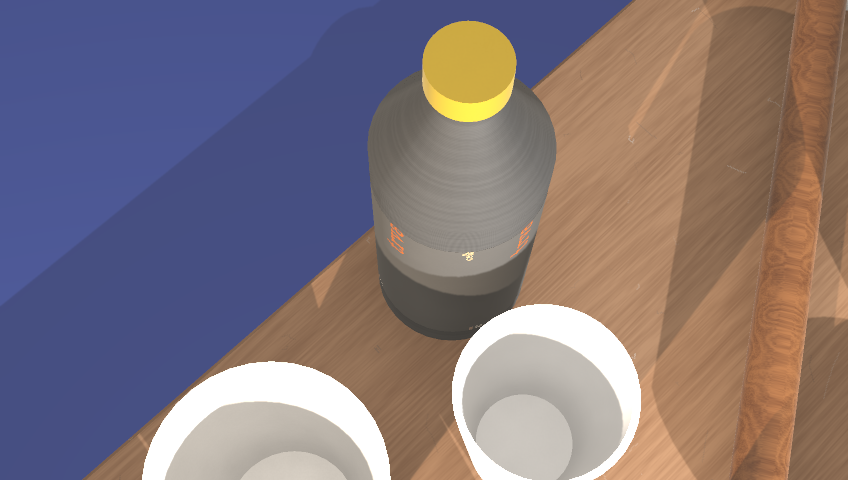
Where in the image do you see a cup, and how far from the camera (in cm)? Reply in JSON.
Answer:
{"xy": [545, 396], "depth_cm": 52.3}

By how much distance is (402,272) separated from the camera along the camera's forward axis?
0.47 metres

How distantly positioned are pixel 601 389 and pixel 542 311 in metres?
0.05

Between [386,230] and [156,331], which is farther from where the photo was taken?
[156,331]

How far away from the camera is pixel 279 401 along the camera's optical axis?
1.518ft

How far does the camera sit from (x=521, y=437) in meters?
0.52

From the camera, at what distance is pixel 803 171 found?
0.55 m

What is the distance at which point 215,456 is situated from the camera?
1.562ft

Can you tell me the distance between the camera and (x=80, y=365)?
1.21 m

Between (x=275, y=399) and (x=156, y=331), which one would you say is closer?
(x=275, y=399)

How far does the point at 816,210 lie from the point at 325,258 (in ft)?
2.55

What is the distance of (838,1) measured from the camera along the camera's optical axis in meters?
0.58

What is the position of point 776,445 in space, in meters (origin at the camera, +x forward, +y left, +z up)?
(0.498, -0.154, -0.090)

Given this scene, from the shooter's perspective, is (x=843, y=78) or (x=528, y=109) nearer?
(x=528, y=109)

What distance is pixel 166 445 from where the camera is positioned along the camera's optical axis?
1.408 feet

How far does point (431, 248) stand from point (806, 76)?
24.6cm

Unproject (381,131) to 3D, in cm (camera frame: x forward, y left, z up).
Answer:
(41.2, 1.5, 3.9)

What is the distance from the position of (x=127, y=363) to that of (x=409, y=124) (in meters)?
0.90
